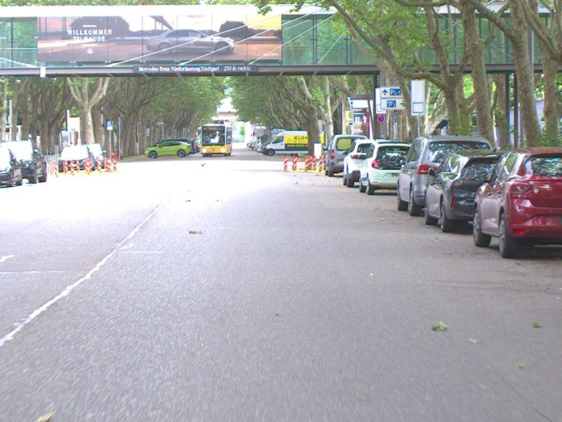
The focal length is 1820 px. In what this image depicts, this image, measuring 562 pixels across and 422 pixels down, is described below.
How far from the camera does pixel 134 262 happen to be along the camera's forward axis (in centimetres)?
2306

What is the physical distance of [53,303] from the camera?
17.3 m

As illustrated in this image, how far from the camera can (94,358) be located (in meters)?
12.9

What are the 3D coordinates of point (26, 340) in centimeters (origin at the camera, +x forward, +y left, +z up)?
(1399, 195, -99)

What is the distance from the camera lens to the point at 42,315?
633 inches

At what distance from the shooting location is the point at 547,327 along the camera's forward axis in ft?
51.0

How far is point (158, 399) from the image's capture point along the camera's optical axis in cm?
1102

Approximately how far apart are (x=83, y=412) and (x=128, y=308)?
21.3 ft

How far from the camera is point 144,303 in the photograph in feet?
56.9

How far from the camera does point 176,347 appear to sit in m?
13.7

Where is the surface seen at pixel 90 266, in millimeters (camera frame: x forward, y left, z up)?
(22181, 2324, -673)

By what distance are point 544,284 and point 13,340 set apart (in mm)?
8207

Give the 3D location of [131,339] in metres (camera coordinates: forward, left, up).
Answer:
(14.16, 1.16, -0.99)

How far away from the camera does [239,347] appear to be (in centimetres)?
1377
